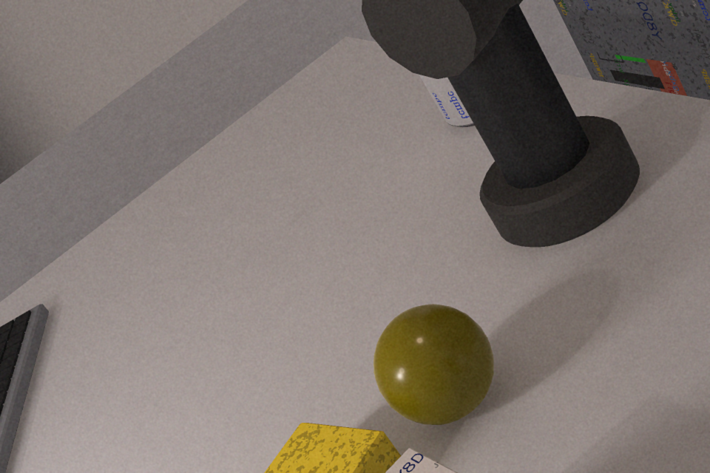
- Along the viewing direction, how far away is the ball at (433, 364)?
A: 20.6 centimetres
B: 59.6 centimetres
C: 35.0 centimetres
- B: 59.6 centimetres
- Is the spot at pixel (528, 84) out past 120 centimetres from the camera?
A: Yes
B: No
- B: No
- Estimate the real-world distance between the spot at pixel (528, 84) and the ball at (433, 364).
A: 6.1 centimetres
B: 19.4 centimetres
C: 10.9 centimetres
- B: 19.4 centimetres
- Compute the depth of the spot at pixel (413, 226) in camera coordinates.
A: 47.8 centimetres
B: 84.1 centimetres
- B: 84.1 centimetres
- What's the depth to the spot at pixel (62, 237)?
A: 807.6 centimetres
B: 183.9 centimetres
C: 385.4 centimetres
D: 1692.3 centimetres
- C: 385.4 centimetres
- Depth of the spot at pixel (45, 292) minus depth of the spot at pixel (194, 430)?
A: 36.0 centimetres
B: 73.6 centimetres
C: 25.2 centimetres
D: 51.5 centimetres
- A: 36.0 centimetres
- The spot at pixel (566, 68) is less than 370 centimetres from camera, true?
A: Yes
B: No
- A: Yes
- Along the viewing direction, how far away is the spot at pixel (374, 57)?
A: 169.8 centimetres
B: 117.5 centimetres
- B: 117.5 centimetres
